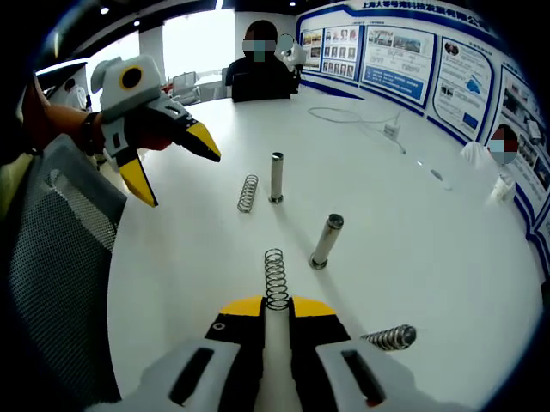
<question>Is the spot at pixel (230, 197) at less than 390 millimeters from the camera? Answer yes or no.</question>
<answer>yes</answer>
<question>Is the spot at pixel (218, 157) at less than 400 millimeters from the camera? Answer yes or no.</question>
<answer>yes</answer>
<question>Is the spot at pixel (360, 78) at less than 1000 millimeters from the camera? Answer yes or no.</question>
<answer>no</answer>
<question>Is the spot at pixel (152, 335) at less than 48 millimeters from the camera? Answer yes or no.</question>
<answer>no</answer>
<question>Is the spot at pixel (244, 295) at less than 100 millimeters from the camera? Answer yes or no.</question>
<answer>no</answer>
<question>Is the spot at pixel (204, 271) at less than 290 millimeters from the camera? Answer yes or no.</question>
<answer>yes</answer>
